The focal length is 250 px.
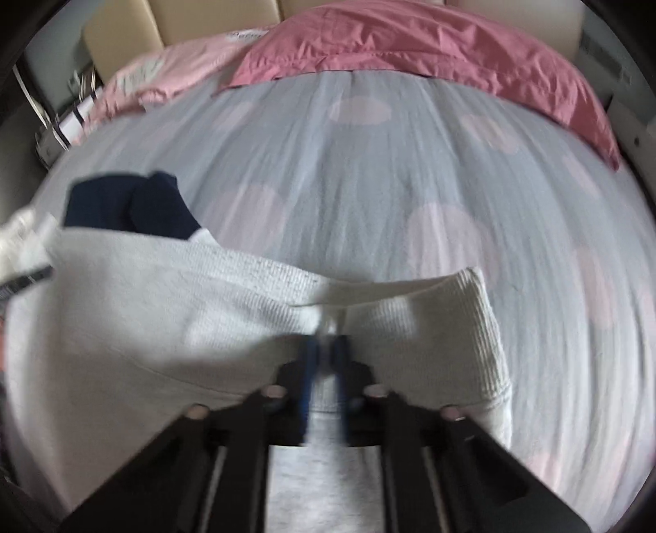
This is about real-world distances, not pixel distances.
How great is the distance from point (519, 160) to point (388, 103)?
15.9cm

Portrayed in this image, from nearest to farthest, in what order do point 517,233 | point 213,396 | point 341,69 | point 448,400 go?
point 448,400 < point 213,396 < point 517,233 < point 341,69

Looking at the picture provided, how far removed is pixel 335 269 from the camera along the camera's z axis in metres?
0.149

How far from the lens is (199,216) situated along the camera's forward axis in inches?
7.18

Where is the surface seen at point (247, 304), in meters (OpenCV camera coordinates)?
(-0.038, 0.018, 0.120)

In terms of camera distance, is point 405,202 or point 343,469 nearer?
point 343,469

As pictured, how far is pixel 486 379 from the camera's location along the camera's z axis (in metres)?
0.081

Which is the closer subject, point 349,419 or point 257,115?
point 349,419

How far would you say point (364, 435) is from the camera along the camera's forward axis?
0.061m

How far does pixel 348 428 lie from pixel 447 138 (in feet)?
0.814

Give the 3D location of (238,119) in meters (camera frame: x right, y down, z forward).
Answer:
(-0.102, -0.180, 0.250)

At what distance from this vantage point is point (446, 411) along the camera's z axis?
60mm

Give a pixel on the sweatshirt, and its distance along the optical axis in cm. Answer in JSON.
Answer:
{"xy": [172, 295], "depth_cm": 12.1}

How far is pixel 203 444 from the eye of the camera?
1.97 inches

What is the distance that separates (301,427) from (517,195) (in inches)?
8.90

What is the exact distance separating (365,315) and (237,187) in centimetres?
14.7

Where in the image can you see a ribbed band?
[442, 328]

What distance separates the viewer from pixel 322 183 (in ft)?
0.597

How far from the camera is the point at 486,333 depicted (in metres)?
0.088
